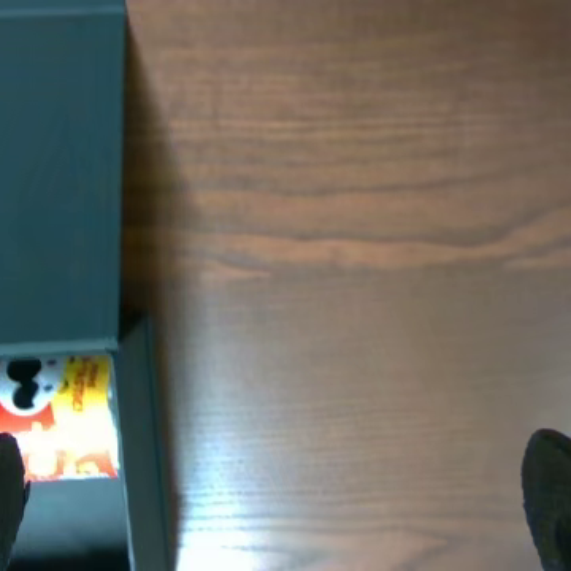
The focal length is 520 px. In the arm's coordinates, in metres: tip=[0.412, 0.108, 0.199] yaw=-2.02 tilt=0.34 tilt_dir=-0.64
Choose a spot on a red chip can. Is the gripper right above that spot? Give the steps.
Red chip can: at (38, 398)
Where the gripper would land: (242, 309)
Error right in the image ≈ -0.094 m
Error up in the image ≈ -0.032 m
Image right, in the arm's axes = (cos(yaw), sin(yaw)) = (cos(-2.02), sin(-2.02)) = (-0.434, -0.901)
Image up, in the arm's axes = (-sin(yaw), cos(yaw)) = (0.901, -0.434)
Move = error right · image right + error up · image up = -0.094 · (-0.434, -0.901) + (-0.032) · (0.901, -0.434) = (0.012, 0.099) m
Target = tip + move = (0.412, 0.108) + (0.012, 0.099) = (0.424, 0.207) m
Distance to move = √(0.012² + 0.099²) = 0.100 m
Lined up (within 0.02 m)? 0.100 ≥ 0.02, so no
